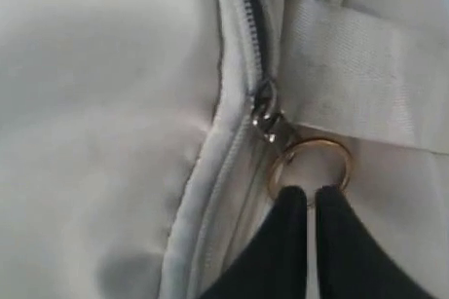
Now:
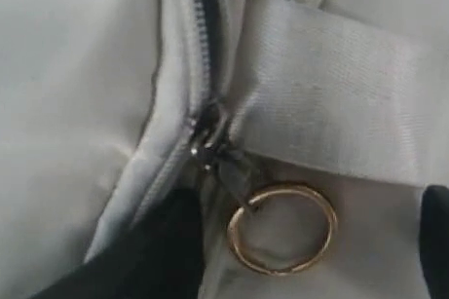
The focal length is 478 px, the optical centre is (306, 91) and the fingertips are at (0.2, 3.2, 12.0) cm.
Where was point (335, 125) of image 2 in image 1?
[352, 97]
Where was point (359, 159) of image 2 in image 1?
[370, 126]
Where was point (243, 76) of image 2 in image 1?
[283, 61]
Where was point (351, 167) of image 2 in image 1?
[363, 132]
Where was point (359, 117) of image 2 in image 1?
[370, 91]
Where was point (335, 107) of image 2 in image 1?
[352, 84]
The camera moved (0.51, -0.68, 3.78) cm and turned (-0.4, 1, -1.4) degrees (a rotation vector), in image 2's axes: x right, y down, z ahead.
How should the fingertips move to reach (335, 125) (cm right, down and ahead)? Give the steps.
Same point in image 1: (352, 97)
Lens distortion: small
Corrected for the turn = (352, 97) rotated by (0.4, -1, 1.4) degrees = (343, 95)
Shift in y = 95 - 125 = -30 px
Pixels from centre = 95 - 91 = 4 px
Depth = (focal length * move down - pixels from centre * move ahead) / shift = (478 * (-0.68) - 4 * 3.78) / (-30) = (-325.04 - 15.12) / (-30) = -340.16 / (-30) = 11.3 cm
Right of the camera = (x - centre x) * depth / focal length = (335 - 306) * 11.3 / 478 = 0.7 cm
Down from the camera = (y - centre y) * depth / focal length = (125 - 91) * 11.3 / 478 = 0.8 cm
From the fingertips = (right, down, depth) - fingertips = (0.7, 0.8, 11.3) - (0.2, 3.2, 12.0) = (0.5, -2.4, -0.7) cm
Would closing now pinch that exact spot? no
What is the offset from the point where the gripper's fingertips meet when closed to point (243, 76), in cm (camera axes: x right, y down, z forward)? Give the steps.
Same point in image 1: (283, 61)
Lens distortion: small
Corrected for the turn = (283, 61) rotated by (0.4, -1, 1.4) degrees = (275, 57)
Shift in x = 275 - 243 = 32 px
Pixels from centre = 275 - 306 = -31 px
Depth = (focal length * move right - pixels from centre * move ahead) / shift = (478 * 0.51 - (-31) * 3.78) / 32 = (243.78 - (-117.18)) / 32 = 360.96 / 32 = 11.3 cm
Right of the camera = (x - centre x) * depth / focal length = (243 - 306) * 11.3 / 478 = -1.5 cm
Down from the camera = (y - centre y) * depth / focal length = (76 - 91) * 11.3 / 478 = -0.4 cm
From the fingertips = (right, down, depth) - fingertips = (-1.5, -0.4, 11.3) - (0.2, 3.2, 12.0) = (-1.7, -3.6, -0.7) cm
Would closing now pinch that exact spot? no
